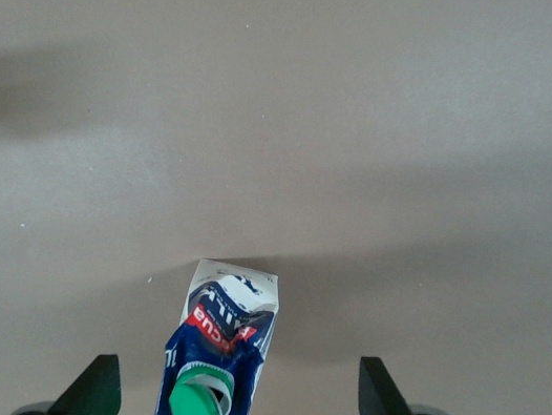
Operator: Has the spot at x=368, y=92 got more than 8.6in of space between it and the camera? Return a boolean.
Robot: True
Operator: What distance is the spot at x=276, y=414 from the camera at?
Robot: Roughly 15.9in
Operator: please estimate depth for the spot at x=536, y=28
Robot: Roughly 14.6in
Operator: please estimate depth for the spot at x=171, y=192
Robot: Roughly 14.8in
Operator: What is the Euclidean distance between the spot at x=276, y=414 and the spot at x=536, y=28?
Robot: Roughly 17.2in
Operator: what depth is the spot at x=49, y=270 at
Robot: Roughly 14.9in
Operator: What's the depth to the spot at x=480, y=237?
Robot: Roughly 15.4in
Operator: what's the real distance the spot at x=368, y=92 to the spot at x=480, y=237
Robot: Roughly 6.8in
